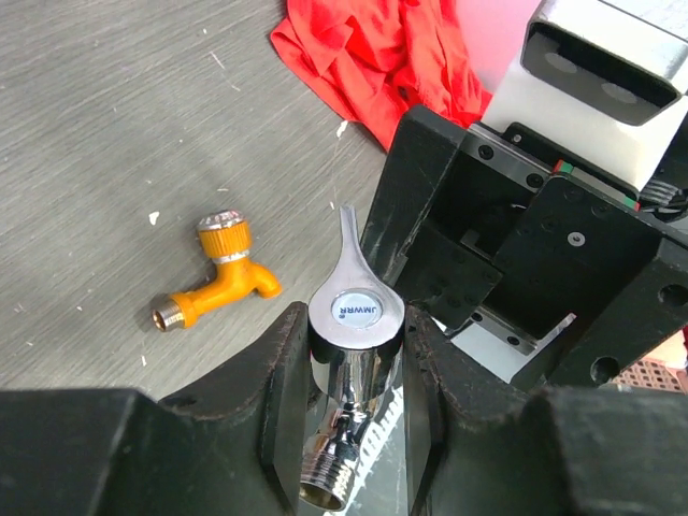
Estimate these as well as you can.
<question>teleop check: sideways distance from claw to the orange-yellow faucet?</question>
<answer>90 millimetres to the left</answer>
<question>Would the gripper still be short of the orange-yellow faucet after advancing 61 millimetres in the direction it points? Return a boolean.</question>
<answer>True</answer>
